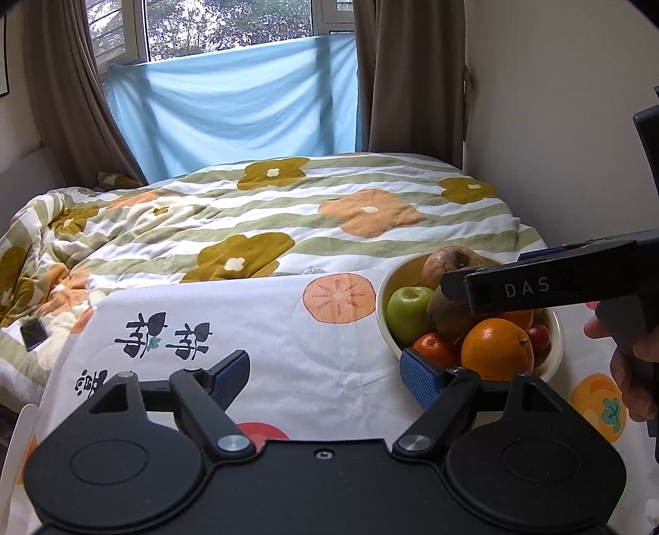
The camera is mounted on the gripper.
Q: Which is nearer to us in this shot, pixel <421, 56> or pixel <223, 495>?
A: pixel <223, 495>
Q: Is pixel <369, 224> more in the foreground than pixel <218, 85>?
A: yes
Q: Any idea how far pixel <456, 96> is from pixel <218, 85> in centimeters? Just the number.
A: 115.6
